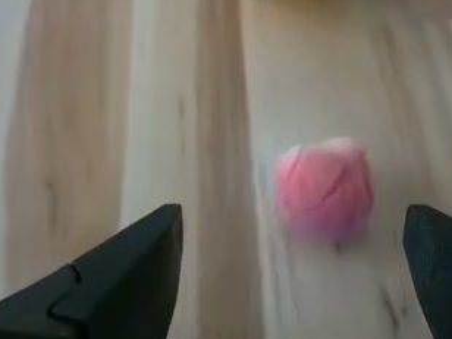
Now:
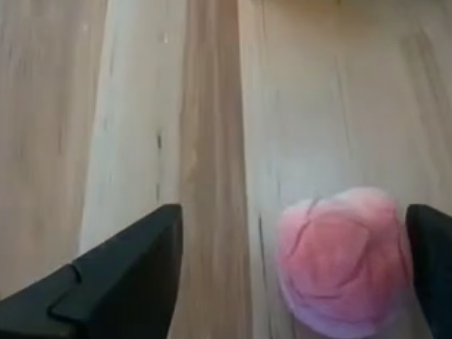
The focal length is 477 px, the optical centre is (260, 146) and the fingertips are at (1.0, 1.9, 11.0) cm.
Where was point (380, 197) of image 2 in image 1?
[352, 143]
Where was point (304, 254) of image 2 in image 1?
[296, 181]
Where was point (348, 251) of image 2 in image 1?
[327, 177]
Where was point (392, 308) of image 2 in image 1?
[359, 217]
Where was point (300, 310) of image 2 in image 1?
[293, 222]
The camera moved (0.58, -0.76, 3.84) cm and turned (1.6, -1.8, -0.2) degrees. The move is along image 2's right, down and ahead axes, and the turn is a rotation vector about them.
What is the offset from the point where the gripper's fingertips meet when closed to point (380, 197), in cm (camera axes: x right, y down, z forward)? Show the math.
Same point in image 1: (352, 143)
Lens distortion: small
Corrected for the turn = (352, 143) rotated by (-1.6, 1.8, 0.2) degrees = (368, 157)
Disparity in y = 157 − 197 = -40 px
Pixels from centre = 157 − 146 = 11 px
Depth = (focal length × move down − pixels from centre × move ahead) ÷ disparity = (477 × (-0.76) − 11 × 3.84) ÷ (-40) = (-362.52 − 42.24) ÷ (-40) = -404.76 ÷ (-40) = 10.1 cm
Right of the camera = (x − centre x) × depth ÷ focal length = (380 − 260) × 10.1 ÷ 477 = 2.5 cm
Down from the camera = (y − centre y) × depth ÷ focal length = (197 − 146) × 10.1 ÷ 477 = 1.1 cm
From the fingertips = (right, down, depth) − fingertips = (2.5, 1.1, 10.1) − (1.0, 1.9, 11.0) = (1.5, -0.8, -0.9) cm
Between the fingers? maybe
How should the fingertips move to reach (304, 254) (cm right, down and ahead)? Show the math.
Same point in image 1: (296, 181)
Lens distortion: small
Corrected for the turn = (296, 181) rotated by (-1.6, 1.8, 0.2) degrees = (311, 195)
Disparity in y = 195 − 254 = -59 px
Pixels from centre = 195 − 146 = 49 px
Depth = (focal length × move down − pixels from centre × move ahead) ÷ disparity = (477 × (-0.76) − 49 × 3.84) ÷ (-59) = (-362.52 − 188.16) ÷ (-59) = -550.68 ÷ (-59) = 9.3 cm
Right of the camera = (x − centre x) × depth ÷ focal length = (304 − 260) × 9.3 ÷ 477 = 0.9 cm
Down from the camera = (y − centre y) × depth ÷ focal length = (254 − 146) × 9.3 ÷ 477 = 2.1 cm
From the fingertips = (right, down, depth) − fingertips = (0.9, 2.1, 9.3) − (1.0, 1.9, 11.0) = (-0.1, 0.2, -1.7) cm
Between the fingers? yes
